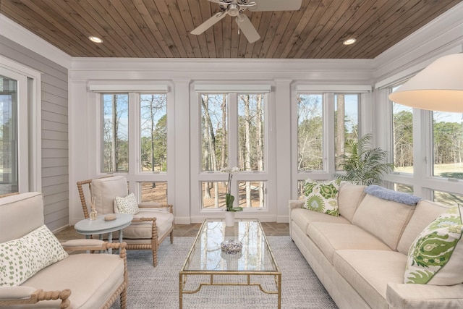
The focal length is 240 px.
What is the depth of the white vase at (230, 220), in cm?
264.5
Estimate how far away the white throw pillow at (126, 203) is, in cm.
285.4
